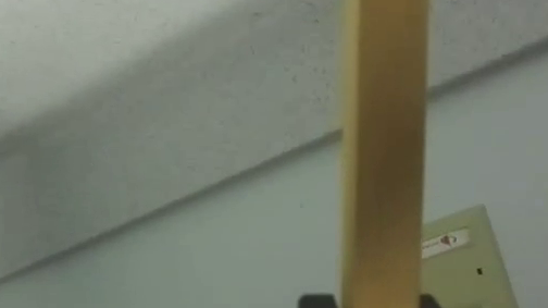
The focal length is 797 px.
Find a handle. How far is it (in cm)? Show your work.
Position in the image: (387, 122)
Opposite edges: (340, 160), (424, 162)
Apparent size = √((424 - 340)² + (162 - 160)²) = 84 px
True size ≈ 1.5 cm
Distance from the camera = focal length × true size / apparent size = 797 × 1.5 / 84 = 14.2 cm
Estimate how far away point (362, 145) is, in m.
0.141
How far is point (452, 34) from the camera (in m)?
0.504
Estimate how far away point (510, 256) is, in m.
0.484
